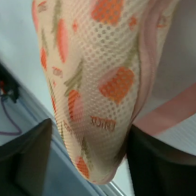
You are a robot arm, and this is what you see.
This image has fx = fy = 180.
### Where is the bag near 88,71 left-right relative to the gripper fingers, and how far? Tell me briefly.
It comes to 2 mm right.

